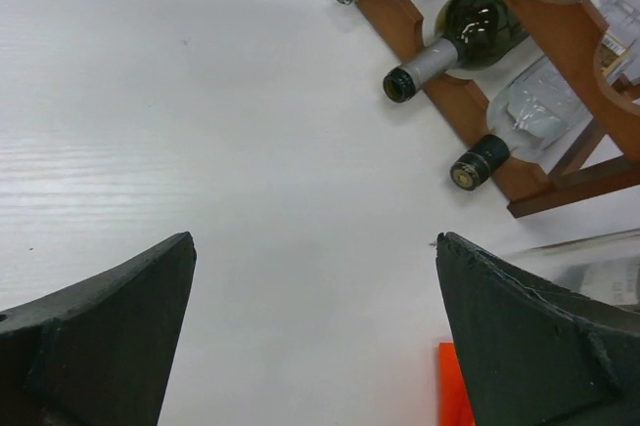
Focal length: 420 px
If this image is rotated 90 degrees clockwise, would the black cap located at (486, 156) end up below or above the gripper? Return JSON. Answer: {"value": "below"}
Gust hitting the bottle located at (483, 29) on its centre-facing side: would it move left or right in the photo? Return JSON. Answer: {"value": "right"}
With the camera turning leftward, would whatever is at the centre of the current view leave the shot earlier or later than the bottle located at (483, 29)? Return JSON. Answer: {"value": "later"}
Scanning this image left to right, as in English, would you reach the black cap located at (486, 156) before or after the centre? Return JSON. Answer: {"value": "after"}
